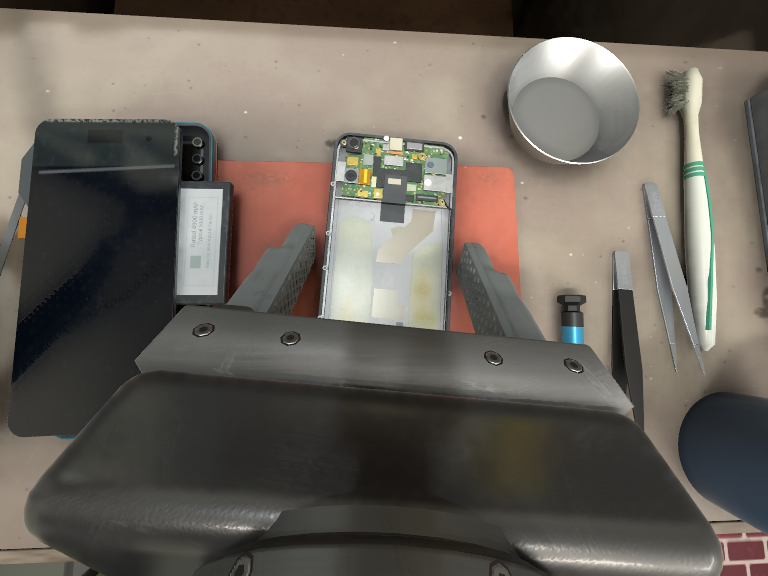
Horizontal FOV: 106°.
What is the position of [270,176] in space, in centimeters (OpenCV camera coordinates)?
(-6.7, -6.5, 17.2)

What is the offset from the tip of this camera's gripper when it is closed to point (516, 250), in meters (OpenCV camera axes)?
(0.077, -0.001, 0.013)

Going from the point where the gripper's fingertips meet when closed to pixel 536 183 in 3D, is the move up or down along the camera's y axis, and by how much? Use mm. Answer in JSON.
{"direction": "up", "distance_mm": 44}

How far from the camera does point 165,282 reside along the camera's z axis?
0.483 ft

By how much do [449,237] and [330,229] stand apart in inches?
2.68

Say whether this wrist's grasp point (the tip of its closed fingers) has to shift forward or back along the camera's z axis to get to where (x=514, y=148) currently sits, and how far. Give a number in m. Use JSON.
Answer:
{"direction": "forward", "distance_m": 0.022}

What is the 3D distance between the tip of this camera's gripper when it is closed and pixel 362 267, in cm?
1.8

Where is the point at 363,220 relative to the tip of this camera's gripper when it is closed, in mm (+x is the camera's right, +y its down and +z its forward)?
(-14, -18, 6)

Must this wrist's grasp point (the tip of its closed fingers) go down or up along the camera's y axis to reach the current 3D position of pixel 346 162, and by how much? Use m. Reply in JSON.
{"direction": "up", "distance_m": 0.052}

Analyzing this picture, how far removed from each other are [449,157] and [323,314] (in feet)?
0.39

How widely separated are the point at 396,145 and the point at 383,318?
101mm

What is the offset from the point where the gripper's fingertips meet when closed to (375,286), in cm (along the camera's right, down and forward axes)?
(-0.7, 2.1, 0.3)

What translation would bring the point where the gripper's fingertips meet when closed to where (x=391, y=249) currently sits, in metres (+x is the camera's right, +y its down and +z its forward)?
(0.002, -0.001, 0.005)

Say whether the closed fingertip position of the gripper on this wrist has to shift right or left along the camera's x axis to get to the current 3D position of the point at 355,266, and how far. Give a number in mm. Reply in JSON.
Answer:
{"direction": "left", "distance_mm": 19}

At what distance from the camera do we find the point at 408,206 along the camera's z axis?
171 mm

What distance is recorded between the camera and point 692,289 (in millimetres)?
175

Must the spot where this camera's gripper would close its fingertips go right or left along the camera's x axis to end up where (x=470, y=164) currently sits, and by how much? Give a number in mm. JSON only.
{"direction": "right", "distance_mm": 51}

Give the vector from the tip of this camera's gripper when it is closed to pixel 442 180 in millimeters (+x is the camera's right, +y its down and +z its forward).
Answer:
(32, -41, 8)

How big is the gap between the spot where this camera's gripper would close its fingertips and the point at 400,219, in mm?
21

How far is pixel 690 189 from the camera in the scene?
18.1 cm
